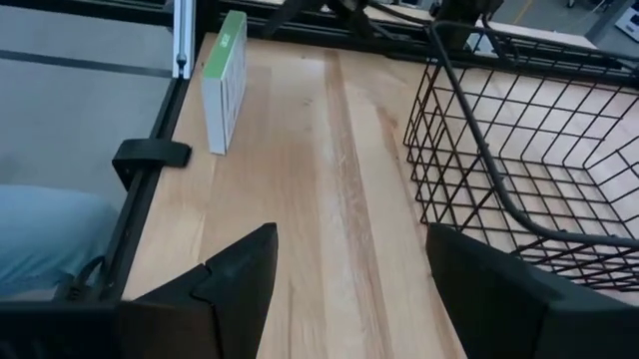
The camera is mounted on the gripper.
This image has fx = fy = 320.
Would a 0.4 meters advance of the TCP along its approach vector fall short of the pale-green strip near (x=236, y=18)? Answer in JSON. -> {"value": false}
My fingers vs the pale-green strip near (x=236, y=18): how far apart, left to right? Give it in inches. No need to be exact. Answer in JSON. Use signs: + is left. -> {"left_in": 4}
